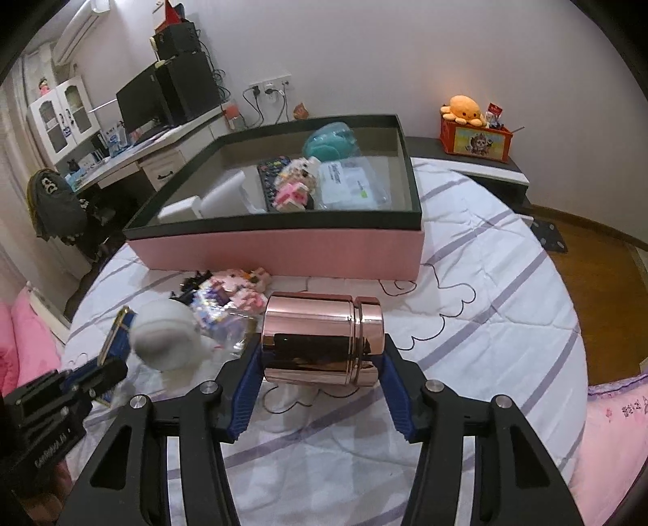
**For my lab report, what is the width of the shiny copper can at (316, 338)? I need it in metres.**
around 0.051 m

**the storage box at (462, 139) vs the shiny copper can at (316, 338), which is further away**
the storage box

